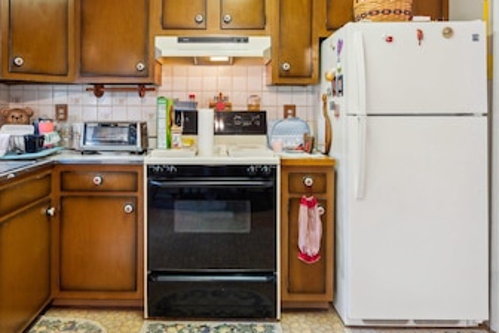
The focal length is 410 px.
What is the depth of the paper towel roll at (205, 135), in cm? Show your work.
Edge pixels: (205, 108), (205, 156)
Physical span ≈ 28.8 cm
Apparent span = 156 − 108 = 48 px
Depth = focal length × physical span / apparent span = 410 × 28.8 / 48 = 246.0 cm
